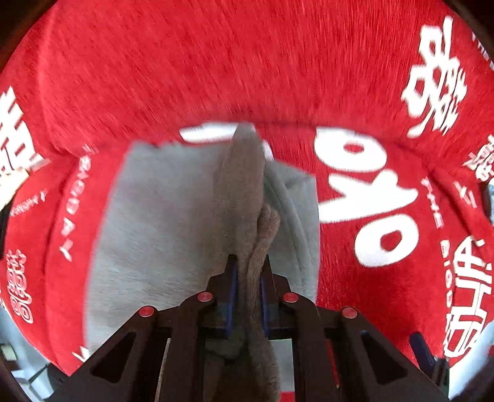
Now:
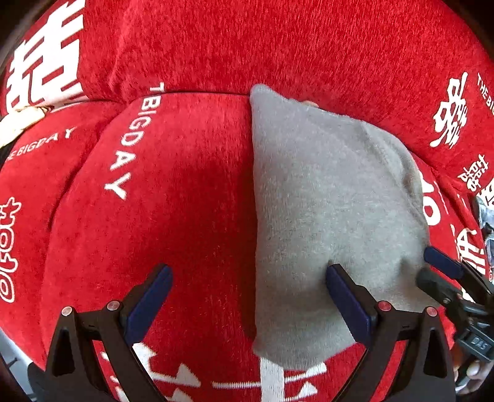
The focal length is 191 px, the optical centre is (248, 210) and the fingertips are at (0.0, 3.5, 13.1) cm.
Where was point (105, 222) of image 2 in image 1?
[64, 278]
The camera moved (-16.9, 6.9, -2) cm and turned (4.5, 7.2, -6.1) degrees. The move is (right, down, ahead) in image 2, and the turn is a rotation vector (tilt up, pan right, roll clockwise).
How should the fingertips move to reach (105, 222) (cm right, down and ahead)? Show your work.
In image 1: (64, 278)
Lens distortion: too large to triangulate
Depth ~ 14.6 cm
Right of the camera ~ -13.8 cm
Down from the camera ~ 1.2 cm
Offset = (right, down, depth) - fingertips = (-13.8, 1.2, 14.6) - (0.0, 3.5, 13.1) = (-13.8, -2.3, 1.5) cm
Would the fingertips close on that exact spot? no
